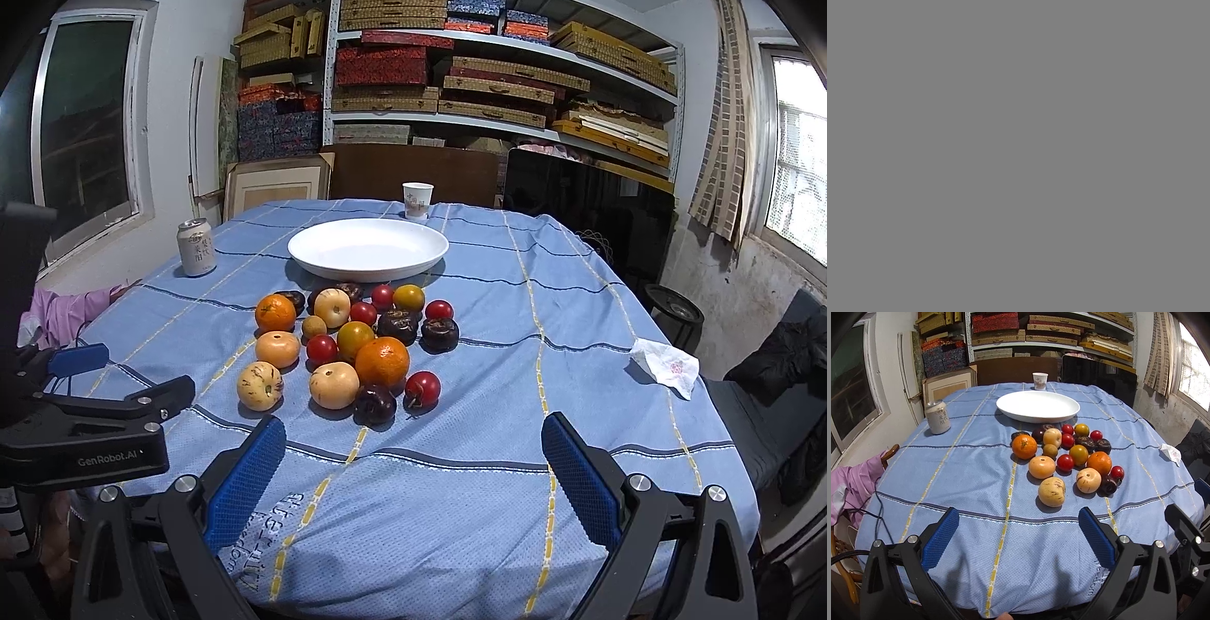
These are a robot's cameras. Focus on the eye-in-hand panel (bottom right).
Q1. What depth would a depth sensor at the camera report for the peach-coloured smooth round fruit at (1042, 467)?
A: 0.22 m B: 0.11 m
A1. A

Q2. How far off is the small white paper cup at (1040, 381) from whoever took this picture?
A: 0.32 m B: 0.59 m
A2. B

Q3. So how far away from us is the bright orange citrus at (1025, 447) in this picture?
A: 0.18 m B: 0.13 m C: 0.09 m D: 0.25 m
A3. D

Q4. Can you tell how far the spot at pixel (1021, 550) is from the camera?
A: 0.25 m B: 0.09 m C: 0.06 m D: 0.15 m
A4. D

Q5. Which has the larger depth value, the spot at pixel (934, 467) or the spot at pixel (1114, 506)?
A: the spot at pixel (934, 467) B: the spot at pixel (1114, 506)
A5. A

